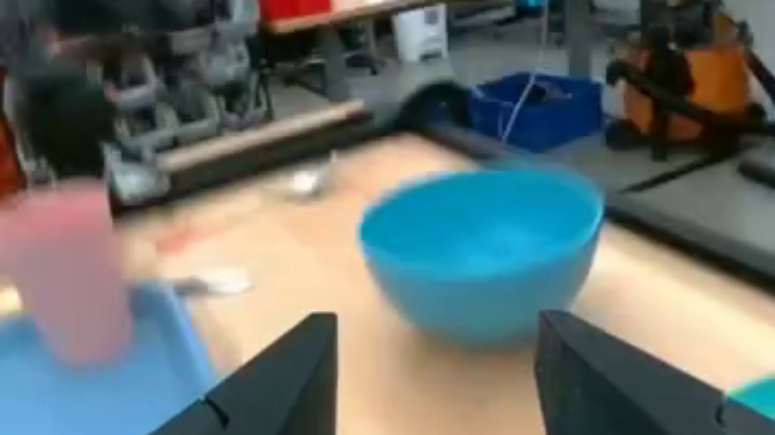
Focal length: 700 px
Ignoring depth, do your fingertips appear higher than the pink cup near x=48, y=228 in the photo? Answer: No.
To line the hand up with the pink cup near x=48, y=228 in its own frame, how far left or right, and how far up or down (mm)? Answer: The alignment correction needed for the pink cup near x=48, y=228 in the gripper's own frame is 221 mm left and 113 mm down.
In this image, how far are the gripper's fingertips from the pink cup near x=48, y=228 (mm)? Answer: The distance separating the pink cup near x=48, y=228 from the fingertips is 416 mm.
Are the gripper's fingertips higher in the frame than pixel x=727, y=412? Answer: Yes.
